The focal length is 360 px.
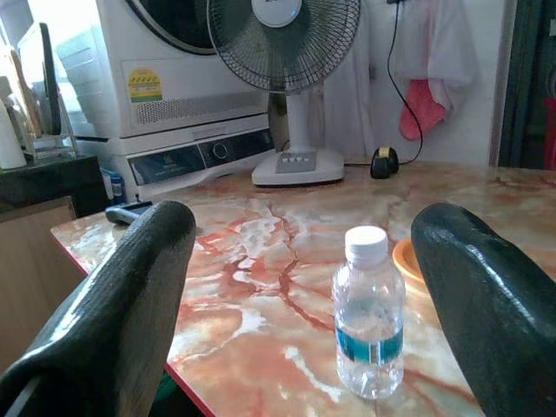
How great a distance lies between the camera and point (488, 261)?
0.07 m

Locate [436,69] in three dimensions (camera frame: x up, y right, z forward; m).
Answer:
(0.357, 0.407, 0.913)

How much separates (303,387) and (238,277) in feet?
0.67

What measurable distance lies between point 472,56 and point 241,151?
725 mm

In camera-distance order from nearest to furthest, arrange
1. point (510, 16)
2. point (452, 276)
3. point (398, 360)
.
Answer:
point (452, 276) < point (398, 360) < point (510, 16)

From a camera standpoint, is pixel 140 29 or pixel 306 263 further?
pixel 140 29

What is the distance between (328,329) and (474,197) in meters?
0.47

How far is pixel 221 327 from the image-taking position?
1.225 ft

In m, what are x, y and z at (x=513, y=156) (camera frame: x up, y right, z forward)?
(0.137, 0.654, 0.978)

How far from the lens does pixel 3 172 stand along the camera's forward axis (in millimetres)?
862

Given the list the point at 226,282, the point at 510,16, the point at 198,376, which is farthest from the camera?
the point at 510,16

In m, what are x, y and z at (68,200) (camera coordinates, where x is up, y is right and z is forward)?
(0.015, -0.577, 0.952)

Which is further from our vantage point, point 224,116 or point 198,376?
point 224,116

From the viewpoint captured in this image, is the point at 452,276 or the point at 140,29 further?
the point at 140,29

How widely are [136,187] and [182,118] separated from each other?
24.5 cm

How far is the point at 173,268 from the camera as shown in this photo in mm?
83

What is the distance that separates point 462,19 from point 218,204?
770mm

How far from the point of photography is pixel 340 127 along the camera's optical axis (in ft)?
3.79

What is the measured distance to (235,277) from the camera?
470 millimetres

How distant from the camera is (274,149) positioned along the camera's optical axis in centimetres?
132.2

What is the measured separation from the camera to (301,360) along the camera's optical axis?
0.32 metres

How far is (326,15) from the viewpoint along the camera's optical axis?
777mm

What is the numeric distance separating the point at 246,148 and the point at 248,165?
64 mm
